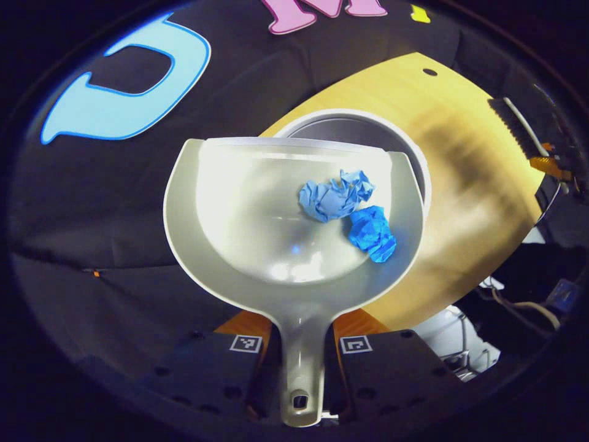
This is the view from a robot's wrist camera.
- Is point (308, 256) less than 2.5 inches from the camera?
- No
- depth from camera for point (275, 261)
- 5.8 inches
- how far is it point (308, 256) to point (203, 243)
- 3.3 inches
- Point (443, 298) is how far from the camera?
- 14.5 inches
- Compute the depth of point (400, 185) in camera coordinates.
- 6.0 inches
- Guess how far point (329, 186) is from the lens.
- 6.0 inches
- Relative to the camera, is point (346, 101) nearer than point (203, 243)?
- No
